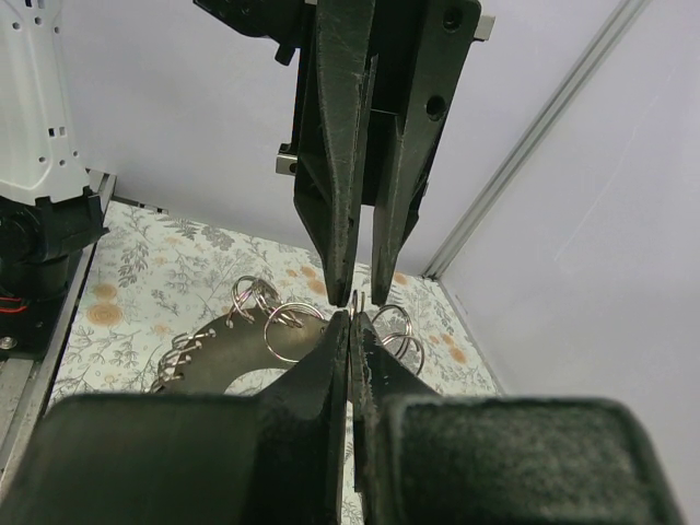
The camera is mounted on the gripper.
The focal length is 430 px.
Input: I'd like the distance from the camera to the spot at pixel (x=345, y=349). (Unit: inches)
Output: 4.4 in
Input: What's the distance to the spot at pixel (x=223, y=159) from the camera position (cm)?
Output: 78.0 cm
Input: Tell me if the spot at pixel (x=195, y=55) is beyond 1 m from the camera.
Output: Nope
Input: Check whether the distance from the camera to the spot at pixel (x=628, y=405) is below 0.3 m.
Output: Nope
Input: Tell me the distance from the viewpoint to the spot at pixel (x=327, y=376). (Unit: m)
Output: 0.090 m
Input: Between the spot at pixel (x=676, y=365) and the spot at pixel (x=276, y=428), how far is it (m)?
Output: 0.740 m
